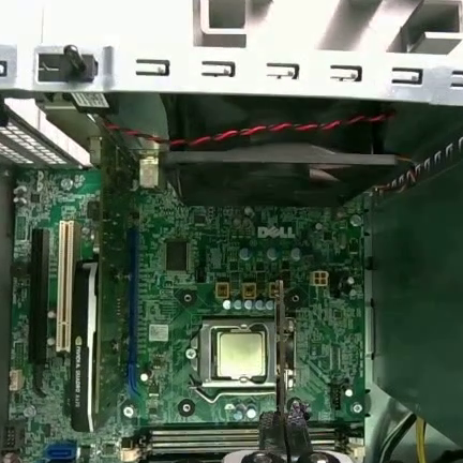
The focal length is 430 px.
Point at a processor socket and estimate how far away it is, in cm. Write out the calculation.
Location: (234, 356)
Edge pixels: (233, 318), (233, 387)
Size in pixels = 387 − 318 = 69 px
True size ≈ 4.7 cm
Distance from the camera = focal length × true size ÷ size in pixels = 430 × 4.7 ÷ 69 = 29.3 cm
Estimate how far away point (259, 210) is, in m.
0.302
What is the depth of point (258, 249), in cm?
30.1
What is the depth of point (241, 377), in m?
0.290
